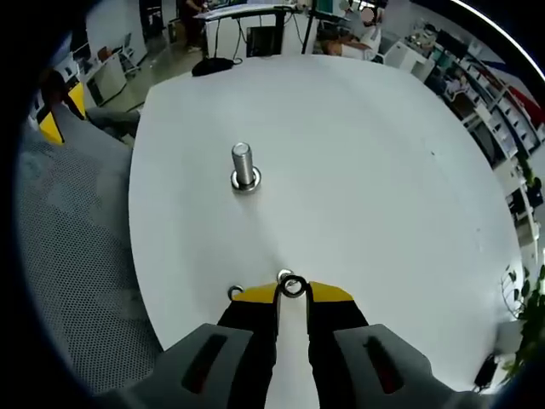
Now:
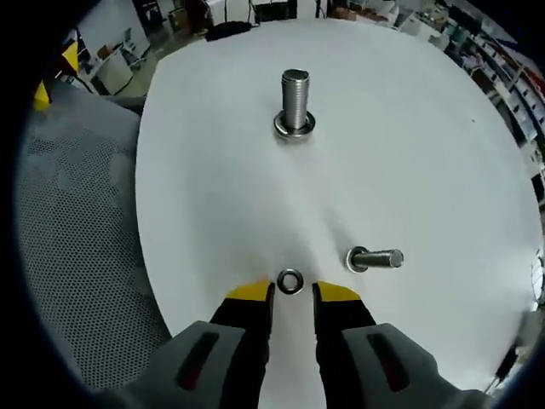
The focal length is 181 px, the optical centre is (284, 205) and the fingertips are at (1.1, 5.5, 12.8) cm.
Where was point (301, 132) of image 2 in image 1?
[249, 186]
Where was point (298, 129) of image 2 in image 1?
[247, 185]
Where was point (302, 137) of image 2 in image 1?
[252, 190]
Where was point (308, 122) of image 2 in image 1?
[256, 177]
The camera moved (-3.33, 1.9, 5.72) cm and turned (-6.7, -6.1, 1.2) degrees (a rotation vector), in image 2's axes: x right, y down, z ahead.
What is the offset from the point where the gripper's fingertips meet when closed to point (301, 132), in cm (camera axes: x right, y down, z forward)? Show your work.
Match in image 1: (249, 186)
Lens distortion: too large to triangulate
Depth by eye ~ 14.6 cm
Right of the camera ~ 1.4 cm
Down from the camera ~ -6.3 cm
Offset = (right, down, depth) - fingertips = (1.4, -6.3, 14.6) - (1.1, 5.5, 12.8) = (0.3, -11.8, 1.8) cm
Between the fingers? no
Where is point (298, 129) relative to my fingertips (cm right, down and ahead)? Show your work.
Match in image 1: (247, 185)
Lens distortion: too large to triangulate
Depth by eye ~ 14.6 cm
Right of the camera ~ 1.2 cm
Down from the camera ~ -6.5 cm
Offset = (right, down, depth) - fingertips = (1.2, -6.5, 14.6) - (1.1, 5.5, 12.8) = (0.1, -12.0, 1.8) cm
Between the fingers? no
